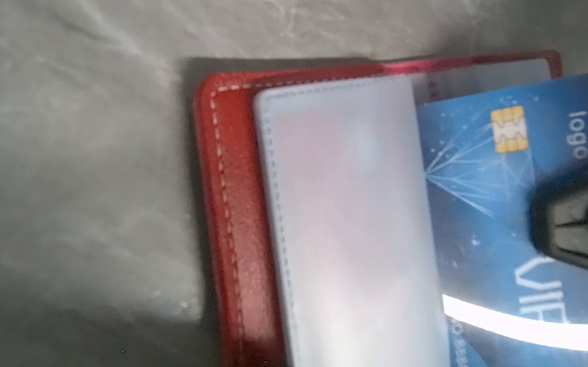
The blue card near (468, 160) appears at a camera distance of 12.7 centimetres.
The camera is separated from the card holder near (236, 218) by 9.7 centimetres.
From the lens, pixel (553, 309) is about 13.1 centimetres away.
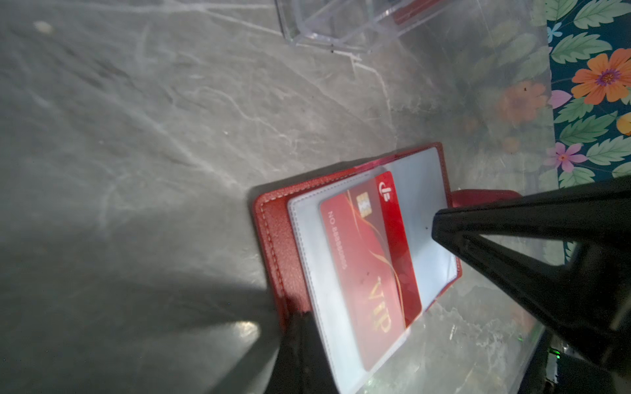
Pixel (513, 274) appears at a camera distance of 10.9 centimetres.
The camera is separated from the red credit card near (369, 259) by 12.3 centimetres.
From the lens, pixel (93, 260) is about 6.9 centimetres away.
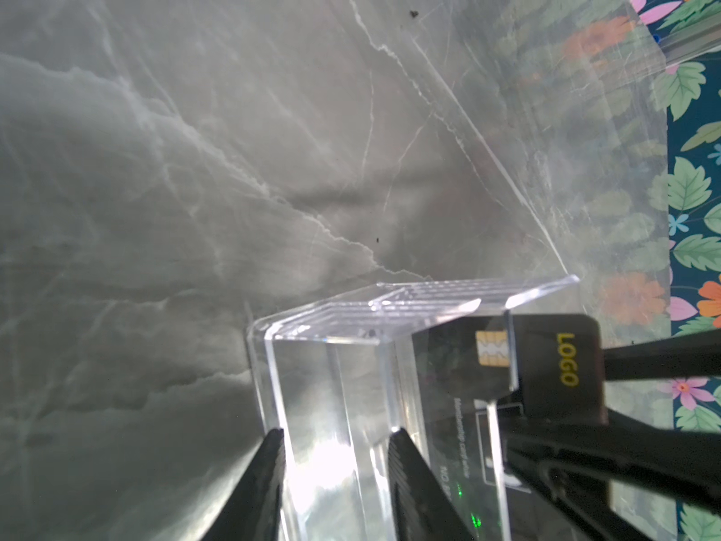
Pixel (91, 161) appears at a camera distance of 7.4 centimetres.
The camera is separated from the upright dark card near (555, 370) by 9.4 centimetres.
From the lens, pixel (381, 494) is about 13.3 centimetres away.
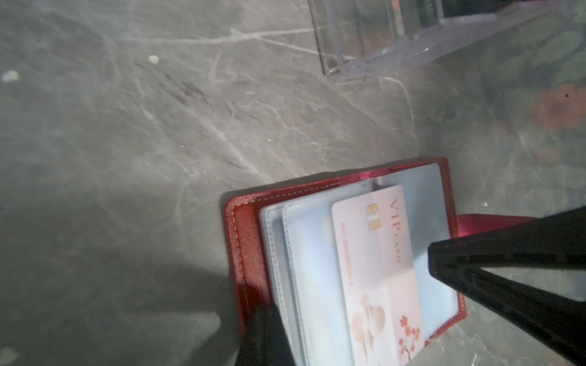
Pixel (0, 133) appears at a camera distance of 5.8 centimetres.
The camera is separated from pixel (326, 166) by 12.0 centimetres.
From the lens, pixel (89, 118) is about 6.9 centimetres away.
